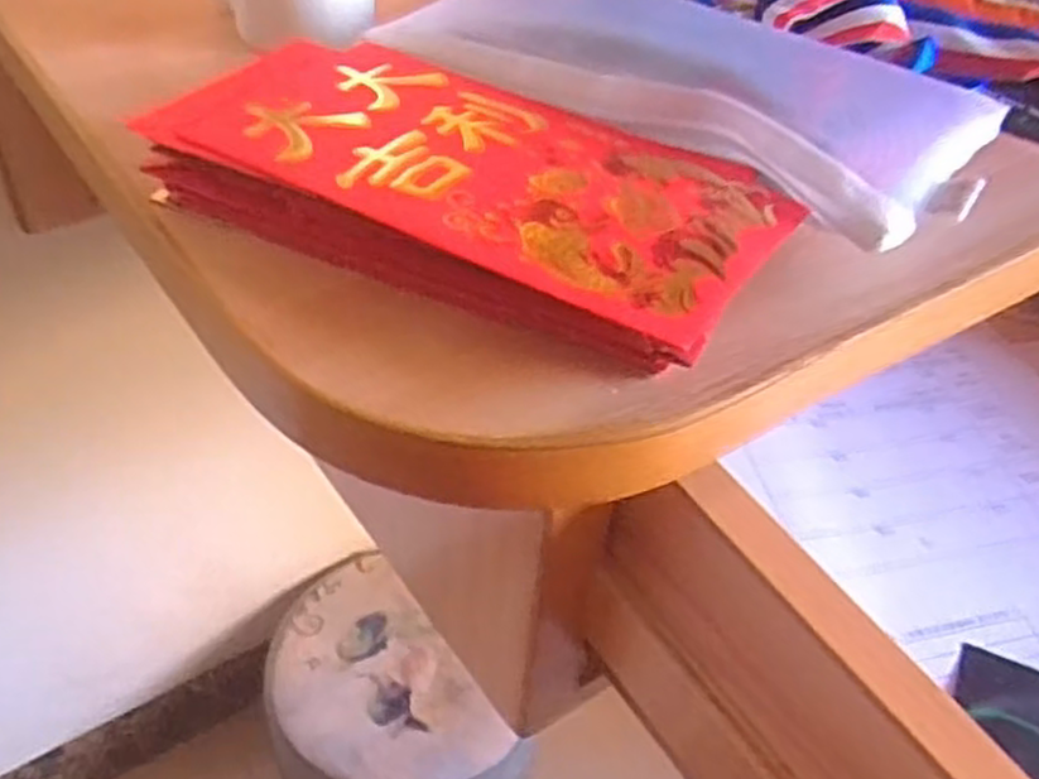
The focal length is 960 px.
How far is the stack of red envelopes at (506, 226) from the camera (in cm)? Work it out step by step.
Endpoints: (138, 114), (723, 311)
Physical span: about 18.6 cm
Apparent span = sqrt((723 - 138)^2 + (311 - 114)^2) = 617 px
Depth = focal length * physical span / apparent span = 960 * 18.6 / 617 = 28.9 cm
